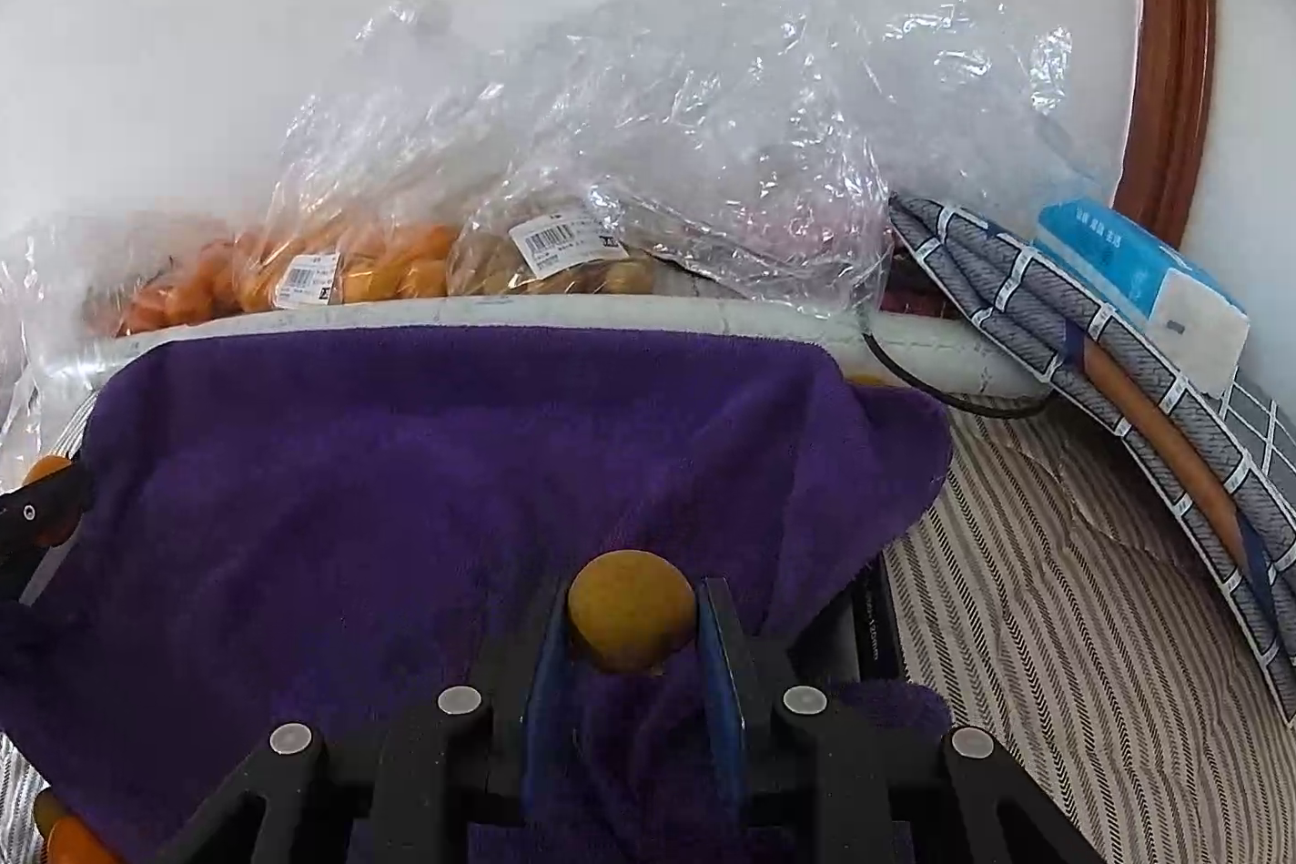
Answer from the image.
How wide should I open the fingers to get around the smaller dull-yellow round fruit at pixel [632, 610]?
My estimate is 2.5 cm.

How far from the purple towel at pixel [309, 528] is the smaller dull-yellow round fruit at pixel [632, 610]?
Looks like 13.5 cm.

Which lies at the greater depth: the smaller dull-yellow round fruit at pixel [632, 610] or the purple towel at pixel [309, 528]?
My answer is the purple towel.

